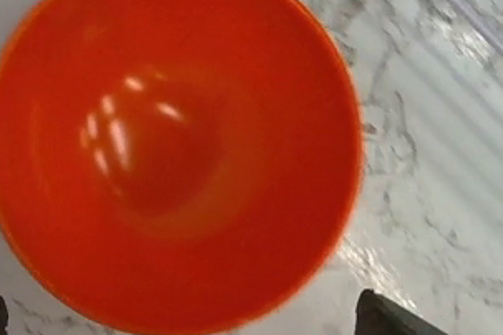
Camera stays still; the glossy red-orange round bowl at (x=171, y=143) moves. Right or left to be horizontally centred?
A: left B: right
B
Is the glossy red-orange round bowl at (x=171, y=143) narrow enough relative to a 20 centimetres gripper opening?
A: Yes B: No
A
